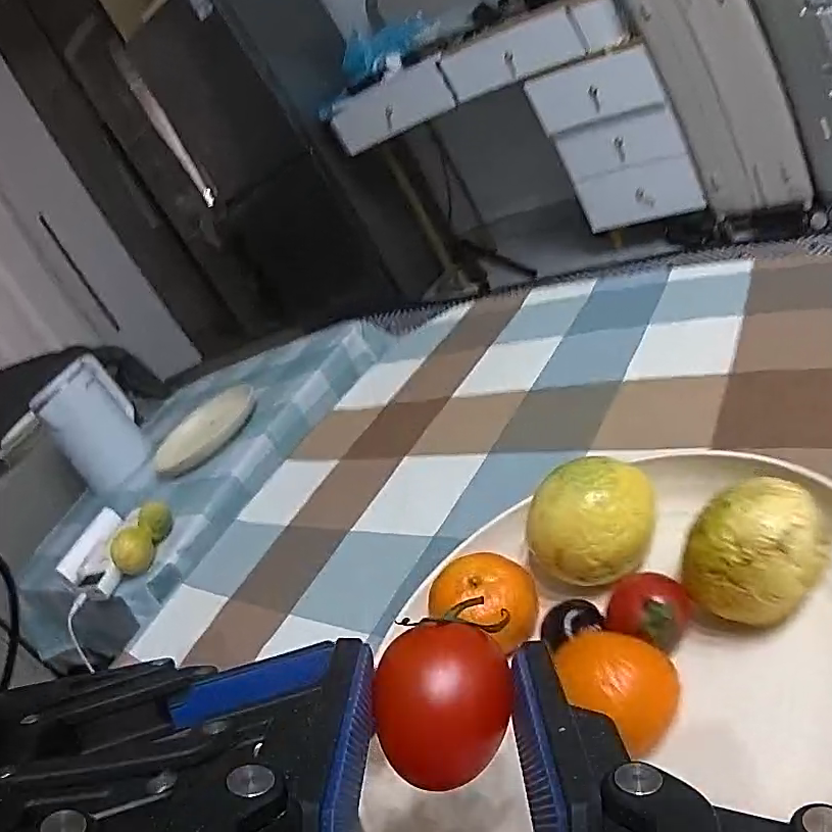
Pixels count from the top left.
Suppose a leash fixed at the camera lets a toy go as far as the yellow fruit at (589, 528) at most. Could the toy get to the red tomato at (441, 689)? yes
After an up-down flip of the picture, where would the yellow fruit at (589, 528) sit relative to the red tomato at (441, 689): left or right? right
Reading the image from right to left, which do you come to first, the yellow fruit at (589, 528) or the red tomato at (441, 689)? the yellow fruit
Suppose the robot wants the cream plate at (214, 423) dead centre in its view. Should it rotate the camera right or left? left
